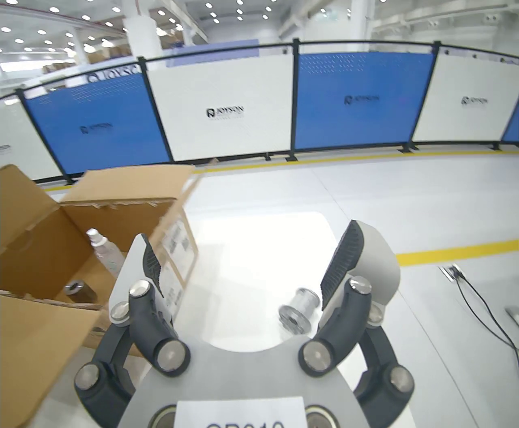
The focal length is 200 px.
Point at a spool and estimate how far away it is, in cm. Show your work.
Pixel: (300, 309)
Endpoints: (283, 305), (311, 315)
Span in the image = √((311 − 283)² + (315 − 305)²) = 30 px
True span ≈ 4.8 cm
Depth = focal length × true span / span in the image = 200 × 4.8 / 30 = 32.0 cm
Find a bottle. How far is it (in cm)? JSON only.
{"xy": [103, 249], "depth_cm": 36.7}
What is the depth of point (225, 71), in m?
1.917
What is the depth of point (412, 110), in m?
2.147
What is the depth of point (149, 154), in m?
2.332
